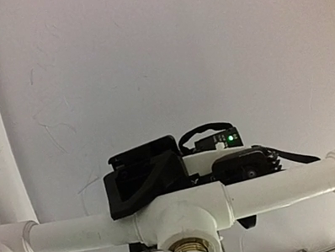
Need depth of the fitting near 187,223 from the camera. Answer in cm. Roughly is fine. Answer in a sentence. The distance from the camera to the fitting near 187,223 comes out to 16 cm.
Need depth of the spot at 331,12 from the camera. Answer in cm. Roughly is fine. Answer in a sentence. The distance from the camera to the spot at 331,12 comes out to 67 cm.
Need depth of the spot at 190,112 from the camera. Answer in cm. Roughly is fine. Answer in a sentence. The distance from the camera to the spot at 190,112 comes out to 72 cm.
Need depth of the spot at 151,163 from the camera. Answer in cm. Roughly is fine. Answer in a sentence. The distance from the camera to the spot at 151,163 comes out to 23 cm.
